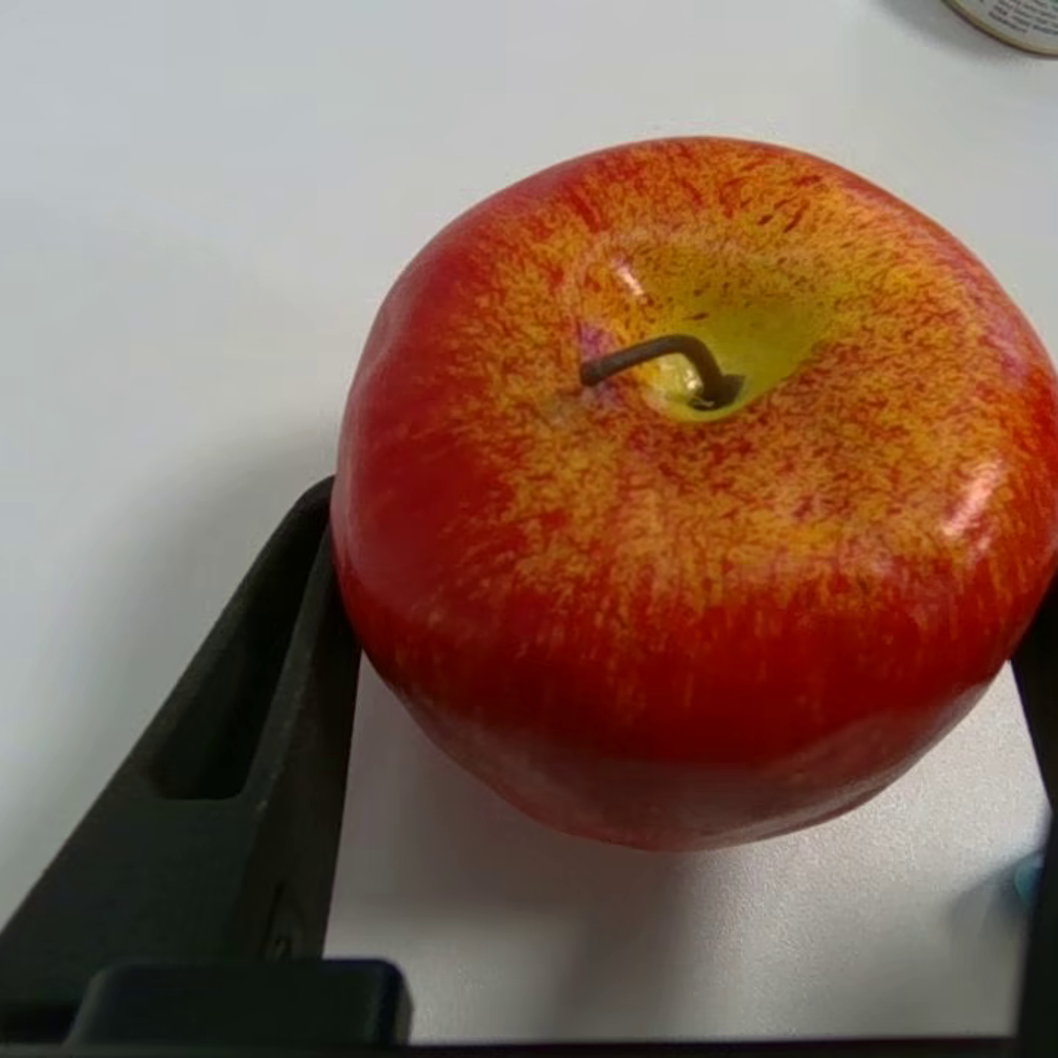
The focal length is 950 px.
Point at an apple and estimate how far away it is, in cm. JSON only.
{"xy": [695, 485], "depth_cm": 7.6}
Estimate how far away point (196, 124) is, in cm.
16.8
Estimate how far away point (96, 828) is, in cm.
7.0
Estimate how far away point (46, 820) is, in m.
0.12
